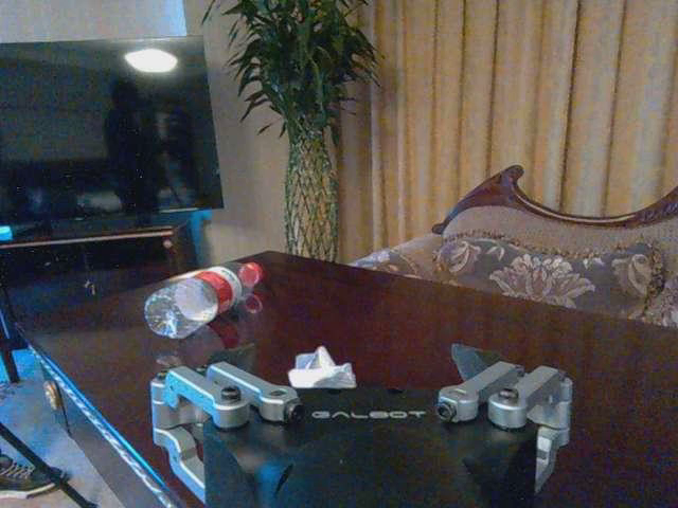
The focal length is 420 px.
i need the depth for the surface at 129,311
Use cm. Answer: Around 58.2 cm.
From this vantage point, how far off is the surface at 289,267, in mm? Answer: Around 744 mm.
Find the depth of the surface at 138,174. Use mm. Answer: Around 2289 mm.
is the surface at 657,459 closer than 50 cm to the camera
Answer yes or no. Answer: Yes.
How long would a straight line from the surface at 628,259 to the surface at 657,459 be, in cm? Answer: Around 120.0 cm.
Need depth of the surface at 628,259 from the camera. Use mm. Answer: Around 1242 mm.
